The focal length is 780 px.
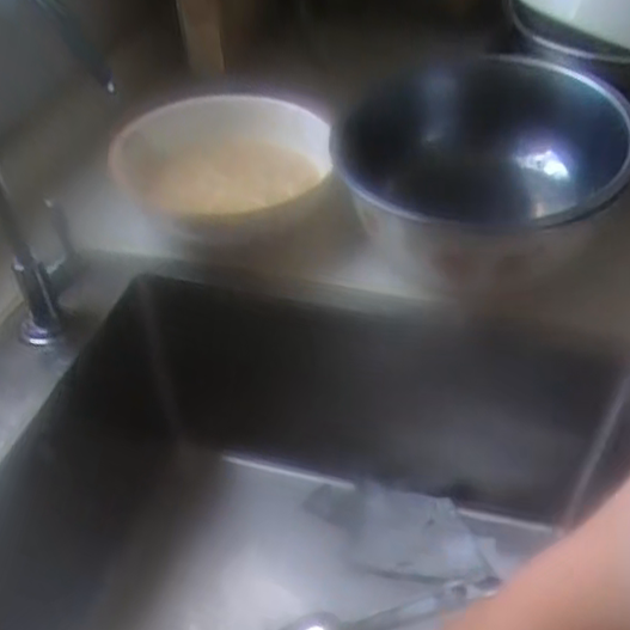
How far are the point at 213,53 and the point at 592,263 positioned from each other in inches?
14.39

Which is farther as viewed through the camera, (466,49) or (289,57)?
(289,57)

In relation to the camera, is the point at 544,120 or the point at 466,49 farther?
the point at 466,49

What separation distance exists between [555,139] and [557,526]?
0.30m

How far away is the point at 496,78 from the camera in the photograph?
0.57 metres

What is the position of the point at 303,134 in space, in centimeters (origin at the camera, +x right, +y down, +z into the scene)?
(-0.9, -14.2, 62.1)

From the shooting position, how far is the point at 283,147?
0.62m

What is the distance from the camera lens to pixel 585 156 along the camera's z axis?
55.0 centimetres

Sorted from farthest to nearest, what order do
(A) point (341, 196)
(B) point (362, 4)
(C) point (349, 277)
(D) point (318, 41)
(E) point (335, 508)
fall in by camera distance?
(D) point (318, 41), (B) point (362, 4), (E) point (335, 508), (C) point (349, 277), (A) point (341, 196)

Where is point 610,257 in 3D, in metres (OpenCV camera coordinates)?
(0.210, -0.041, 0.554)

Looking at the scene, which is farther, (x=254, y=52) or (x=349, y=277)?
(x=254, y=52)

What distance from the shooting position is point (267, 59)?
110.3 centimetres

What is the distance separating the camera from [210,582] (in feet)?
1.96

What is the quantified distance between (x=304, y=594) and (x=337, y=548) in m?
0.04

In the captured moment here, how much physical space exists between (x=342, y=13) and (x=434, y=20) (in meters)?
0.13

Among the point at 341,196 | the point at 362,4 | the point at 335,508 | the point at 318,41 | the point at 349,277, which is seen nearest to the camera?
the point at 341,196

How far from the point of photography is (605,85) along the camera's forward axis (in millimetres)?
551

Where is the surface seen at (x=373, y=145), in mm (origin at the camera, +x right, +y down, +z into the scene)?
(44, -127, 588)

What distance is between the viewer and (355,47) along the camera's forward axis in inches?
39.87

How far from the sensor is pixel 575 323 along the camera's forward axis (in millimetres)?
568

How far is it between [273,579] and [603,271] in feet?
1.10

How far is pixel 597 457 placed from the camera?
0.58 m

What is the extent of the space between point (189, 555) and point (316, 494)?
0.11m
